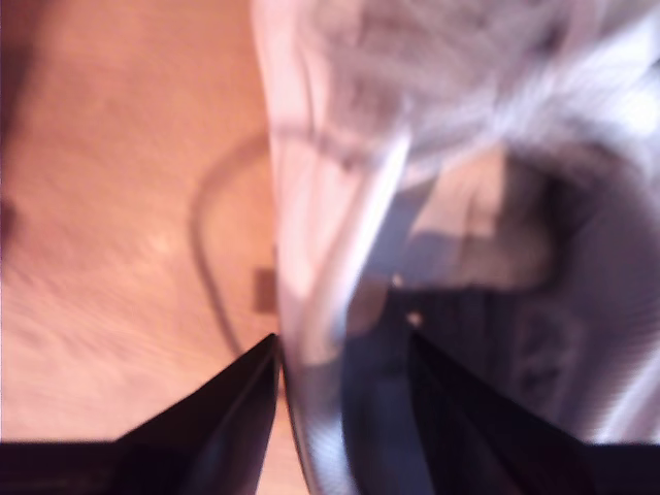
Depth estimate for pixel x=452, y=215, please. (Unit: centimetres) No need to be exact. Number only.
16
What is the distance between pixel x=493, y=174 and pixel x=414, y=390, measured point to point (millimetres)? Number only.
80
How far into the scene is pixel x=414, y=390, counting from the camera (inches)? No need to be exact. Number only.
5
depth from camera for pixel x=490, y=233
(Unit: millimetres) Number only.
163
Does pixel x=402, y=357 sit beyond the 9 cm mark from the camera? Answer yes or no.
Yes
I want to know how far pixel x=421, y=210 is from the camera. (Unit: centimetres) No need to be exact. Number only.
16
